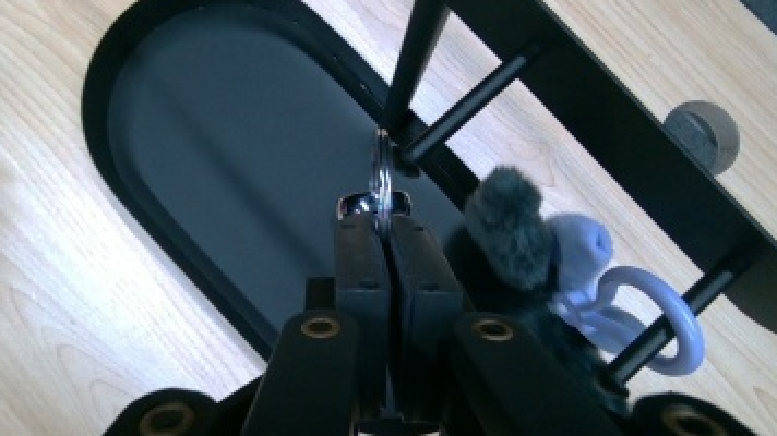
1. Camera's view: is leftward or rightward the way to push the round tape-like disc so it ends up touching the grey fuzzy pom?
leftward
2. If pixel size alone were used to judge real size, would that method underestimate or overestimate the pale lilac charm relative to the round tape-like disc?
overestimate
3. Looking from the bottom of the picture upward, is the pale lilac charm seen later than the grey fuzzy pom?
no
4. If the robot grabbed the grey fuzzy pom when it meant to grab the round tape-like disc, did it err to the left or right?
left
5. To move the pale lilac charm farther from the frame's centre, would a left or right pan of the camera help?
left
